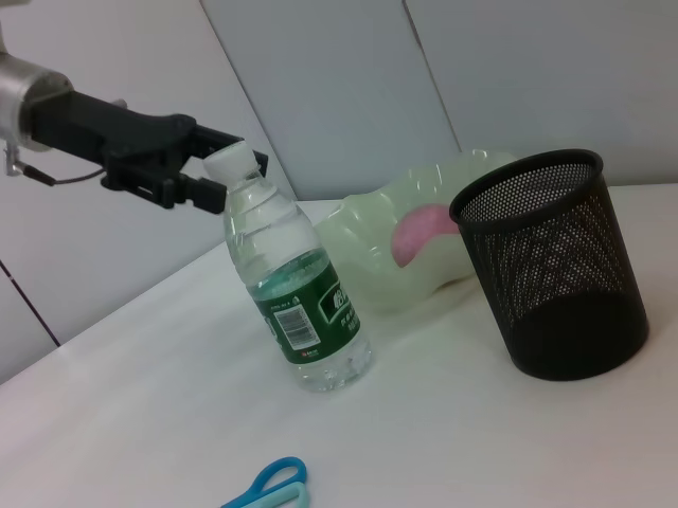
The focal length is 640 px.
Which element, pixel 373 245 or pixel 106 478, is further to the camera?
pixel 373 245

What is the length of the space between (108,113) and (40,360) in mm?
485

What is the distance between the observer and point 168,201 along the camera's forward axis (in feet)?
1.354

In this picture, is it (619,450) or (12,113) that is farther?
(12,113)

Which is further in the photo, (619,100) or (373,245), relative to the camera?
(373,245)

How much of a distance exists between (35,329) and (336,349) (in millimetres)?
566

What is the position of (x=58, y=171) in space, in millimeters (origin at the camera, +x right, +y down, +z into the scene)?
(-370, -108, 833)

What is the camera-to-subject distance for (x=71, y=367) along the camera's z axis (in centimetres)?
73.5

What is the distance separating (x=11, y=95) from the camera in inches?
16.77

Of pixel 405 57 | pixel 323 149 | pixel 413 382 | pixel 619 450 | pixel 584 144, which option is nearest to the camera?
pixel 619 450

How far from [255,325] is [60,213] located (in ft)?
1.260

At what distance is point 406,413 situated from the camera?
0.390m

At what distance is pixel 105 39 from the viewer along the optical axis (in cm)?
84.0

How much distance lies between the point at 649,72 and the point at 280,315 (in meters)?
0.330

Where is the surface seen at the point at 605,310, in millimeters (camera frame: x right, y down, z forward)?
(136, 29, 340)

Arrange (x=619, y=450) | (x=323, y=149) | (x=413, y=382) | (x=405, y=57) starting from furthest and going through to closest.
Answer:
1. (x=323, y=149)
2. (x=405, y=57)
3. (x=413, y=382)
4. (x=619, y=450)

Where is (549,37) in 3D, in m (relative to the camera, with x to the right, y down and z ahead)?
(0.167, -0.180, 0.532)

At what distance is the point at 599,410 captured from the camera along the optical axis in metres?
0.325

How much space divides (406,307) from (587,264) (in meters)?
0.202

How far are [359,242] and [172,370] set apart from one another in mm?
215

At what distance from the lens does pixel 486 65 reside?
595mm

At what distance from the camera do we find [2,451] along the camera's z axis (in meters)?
0.602

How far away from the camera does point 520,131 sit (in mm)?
607
